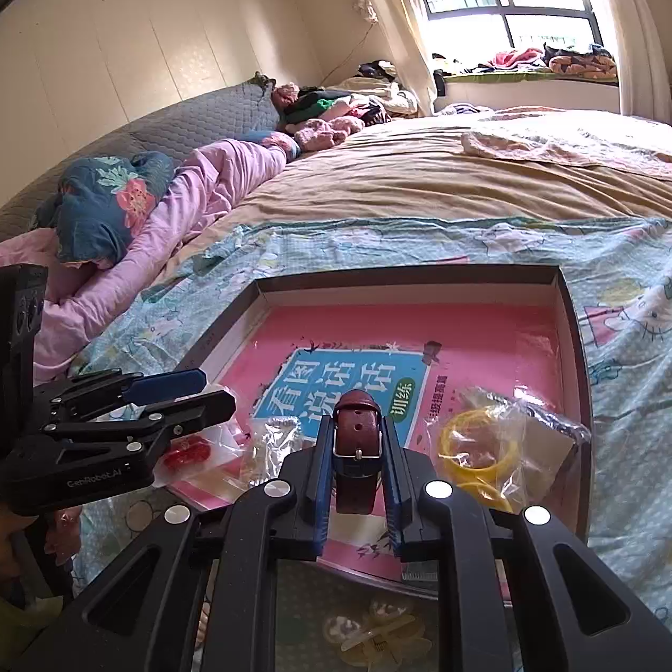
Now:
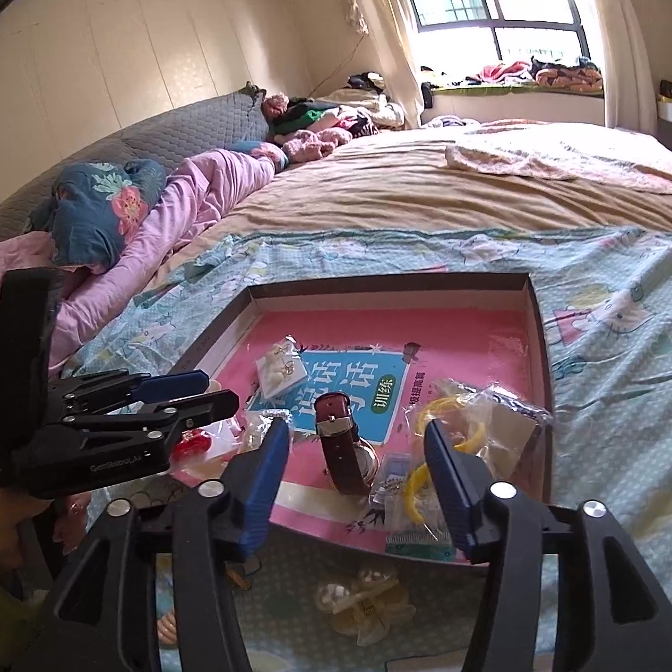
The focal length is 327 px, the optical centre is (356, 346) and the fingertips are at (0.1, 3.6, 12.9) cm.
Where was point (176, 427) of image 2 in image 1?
[162, 435]
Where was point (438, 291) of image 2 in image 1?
[461, 284]
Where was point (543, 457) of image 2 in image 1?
[579, 477]
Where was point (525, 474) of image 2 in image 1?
[557, 495]
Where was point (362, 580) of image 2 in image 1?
[374, 613]
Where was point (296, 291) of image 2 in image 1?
[308, 284]
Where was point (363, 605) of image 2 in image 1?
[374, 641]
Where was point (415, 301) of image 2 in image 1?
[435, 295]
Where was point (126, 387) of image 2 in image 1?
[117, 388]
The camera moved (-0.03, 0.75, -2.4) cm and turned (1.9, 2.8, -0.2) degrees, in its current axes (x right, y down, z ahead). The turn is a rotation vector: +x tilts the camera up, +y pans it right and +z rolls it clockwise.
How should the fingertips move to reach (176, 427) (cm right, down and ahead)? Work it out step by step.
In image 1: (162, 435)
Lens distortion: too large to triangulate
Depth: about 14.9 cm
Right of the camera: about -9.4 cm
Down from the camera: about 4.2 cm
Offset = (right, down, depth) - fingertips = (-9.4, 4.2, 14.9) - (0.1, 3.6, 12.9) = (-9.5, 0.6, 2.0) cm
Would closing now pinch that exact spot? no
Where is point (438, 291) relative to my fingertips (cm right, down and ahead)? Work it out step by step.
In image 1: (461, 284)
Lens distortion: small
Corrected for the turn = (461, 284) rotated by (-1.9, -2.8, 0.2) degrees = (443, 296)
Parallax in x = 443 - 438 = 5 px, too small to triangulate
Depth: about 28.5 cm
Right of the camera: about 7.4 cm
Down from the camera: about -5.0 cm
Offset = (right, down, depth) - fingertips = (7.4, -5.0, 28.5) - (0.1, 3.6, 12.9) = (7.3, -8.6, 15.6) cm
Would closing now pinch that exact spot? no
